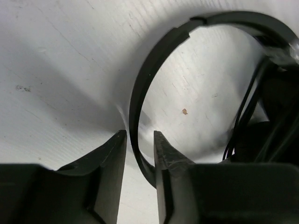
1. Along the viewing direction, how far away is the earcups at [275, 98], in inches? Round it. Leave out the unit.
6
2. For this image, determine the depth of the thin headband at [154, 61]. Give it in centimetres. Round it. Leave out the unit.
12
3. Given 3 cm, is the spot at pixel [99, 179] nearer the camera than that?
nope
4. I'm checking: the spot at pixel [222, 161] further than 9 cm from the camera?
yep
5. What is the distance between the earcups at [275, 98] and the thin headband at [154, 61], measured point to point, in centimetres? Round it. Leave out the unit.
10
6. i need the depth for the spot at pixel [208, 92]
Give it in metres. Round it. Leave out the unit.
0.15
